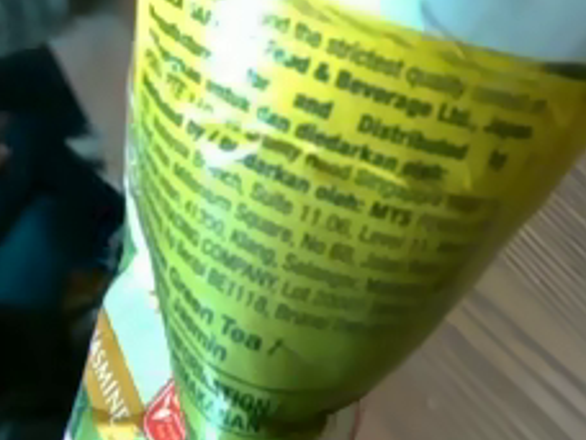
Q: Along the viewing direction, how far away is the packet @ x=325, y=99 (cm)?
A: 6.2
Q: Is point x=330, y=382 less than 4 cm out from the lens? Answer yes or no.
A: No.
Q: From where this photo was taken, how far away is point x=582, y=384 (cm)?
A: 25.7
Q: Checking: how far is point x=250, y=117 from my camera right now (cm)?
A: 6.4
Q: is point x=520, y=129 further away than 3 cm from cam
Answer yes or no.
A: Yes.
